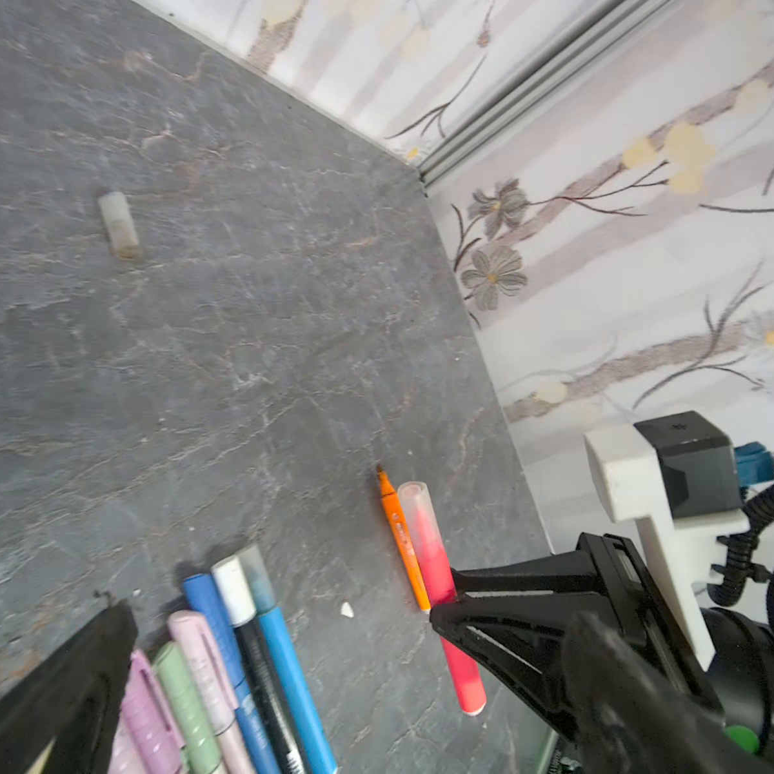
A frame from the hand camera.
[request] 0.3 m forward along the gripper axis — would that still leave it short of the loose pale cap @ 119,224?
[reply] no
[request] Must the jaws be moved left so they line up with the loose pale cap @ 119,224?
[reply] yes
